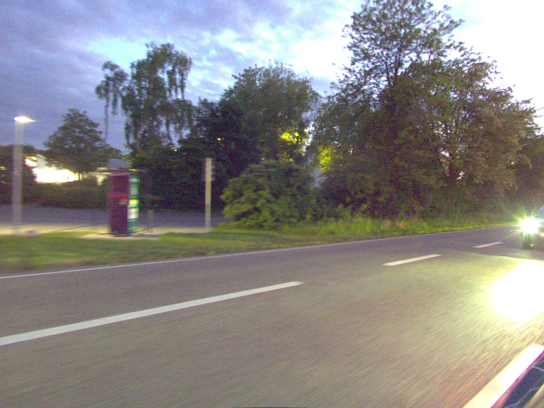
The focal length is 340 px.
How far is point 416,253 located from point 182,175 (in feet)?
73.0

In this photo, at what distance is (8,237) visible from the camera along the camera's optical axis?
10610 mm

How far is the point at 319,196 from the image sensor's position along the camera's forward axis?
64.4ft

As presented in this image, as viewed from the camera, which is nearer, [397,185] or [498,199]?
[397,185]

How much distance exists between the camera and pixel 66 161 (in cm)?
3906

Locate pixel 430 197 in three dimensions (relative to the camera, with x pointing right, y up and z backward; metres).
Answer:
(12.50, 0.51, -26.65)

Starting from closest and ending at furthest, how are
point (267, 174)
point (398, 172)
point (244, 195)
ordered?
point (244, 195), point (267, 174), point (398, 172)

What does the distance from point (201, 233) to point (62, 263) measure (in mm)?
6230

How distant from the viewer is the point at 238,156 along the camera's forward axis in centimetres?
3408

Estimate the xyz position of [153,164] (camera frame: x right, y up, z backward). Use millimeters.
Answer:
(-9447, 3054, -26879)

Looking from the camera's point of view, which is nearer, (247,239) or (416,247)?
(416,247)

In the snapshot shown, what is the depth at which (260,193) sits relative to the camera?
16986 mm

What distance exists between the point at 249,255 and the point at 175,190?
20.8 m

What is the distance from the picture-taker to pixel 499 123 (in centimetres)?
2768

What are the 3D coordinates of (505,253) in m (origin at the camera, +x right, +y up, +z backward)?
(7.15, -1.46, -10.34)

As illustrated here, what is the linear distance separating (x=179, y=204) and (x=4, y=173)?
1486 cm

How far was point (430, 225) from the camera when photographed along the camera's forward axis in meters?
23.1

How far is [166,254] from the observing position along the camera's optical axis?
9050 millimetres

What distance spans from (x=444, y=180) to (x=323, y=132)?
1144 inches

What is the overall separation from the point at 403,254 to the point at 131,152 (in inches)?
980

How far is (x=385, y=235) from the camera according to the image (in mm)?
15491

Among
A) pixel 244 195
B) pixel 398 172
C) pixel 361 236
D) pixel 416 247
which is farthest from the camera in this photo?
pixel 398 172

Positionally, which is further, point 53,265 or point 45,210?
point 45,210
